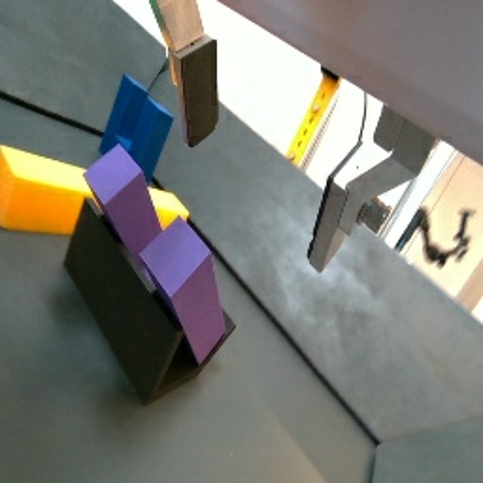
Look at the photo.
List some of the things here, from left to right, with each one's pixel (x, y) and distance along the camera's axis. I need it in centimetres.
1. yellow block: [38, 193], 23.6 cm
2. purple block: [117, 183], 19.3 cm
3. blue plastic block: [131, 100], 44.1 cm
4. black rectangular holder: [148, 340], 19.3 cm
5. blue plastic block: [153, 127], 40.5 cm
6. purple block: [182, 268], 16.5 cm

